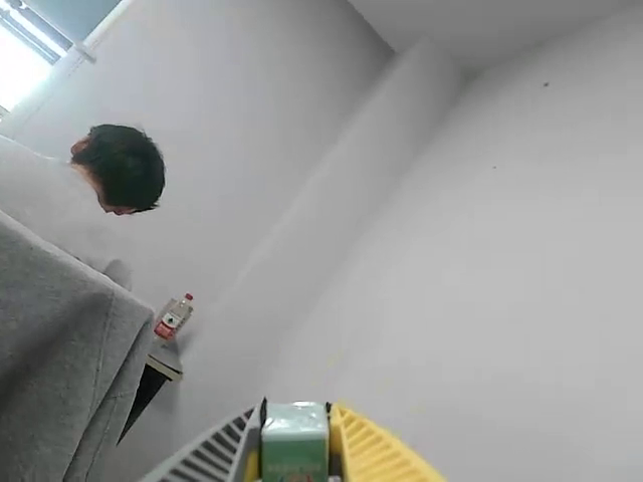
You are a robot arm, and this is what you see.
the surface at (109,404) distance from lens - 0.536 m
